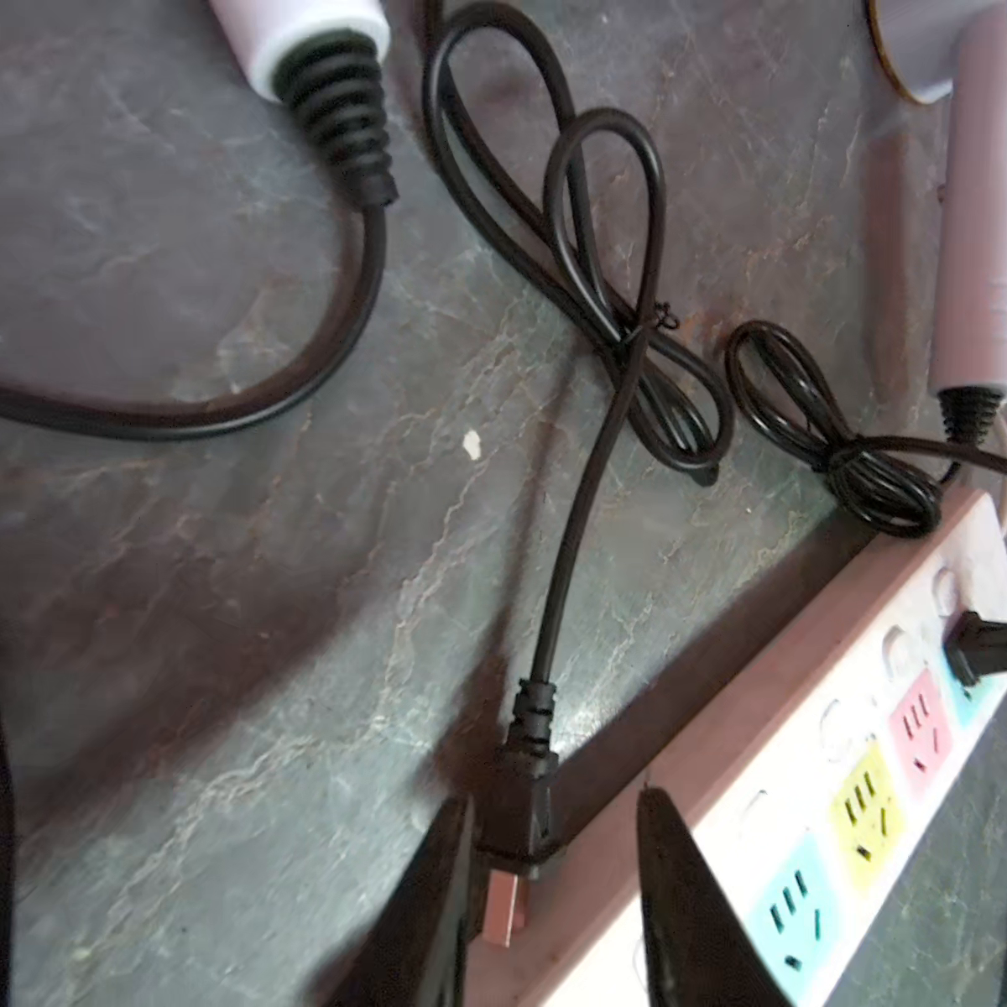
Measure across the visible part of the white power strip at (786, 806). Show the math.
Physical span ≈ 8.6 cm
Edge pixels: (694, 718), (882, 899)
Apparent span = √((882 - 694)² + (899 - 718)²) = 261 px
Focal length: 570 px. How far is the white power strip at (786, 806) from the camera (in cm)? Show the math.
Distance from the camera = focal length · physical span / apparent span = 570 · 8.6 / 261 = 18.8 cm
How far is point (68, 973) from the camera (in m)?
0.103
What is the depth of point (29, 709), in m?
0.104
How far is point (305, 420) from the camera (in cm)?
13.3
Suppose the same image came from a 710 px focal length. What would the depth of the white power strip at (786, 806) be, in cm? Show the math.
Distance from the camera = focal length · physical span / apparent span = 710 · 8.6 / 261 = 23.4 cm
